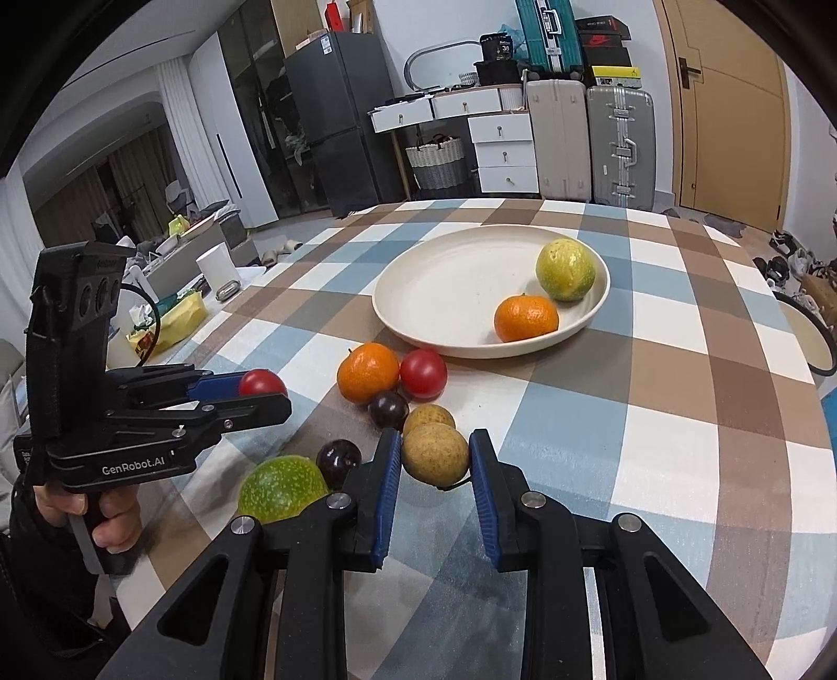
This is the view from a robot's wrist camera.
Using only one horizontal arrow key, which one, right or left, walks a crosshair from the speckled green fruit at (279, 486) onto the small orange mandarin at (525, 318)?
Right
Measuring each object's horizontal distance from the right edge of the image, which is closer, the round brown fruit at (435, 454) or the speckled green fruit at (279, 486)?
The round brown fruit
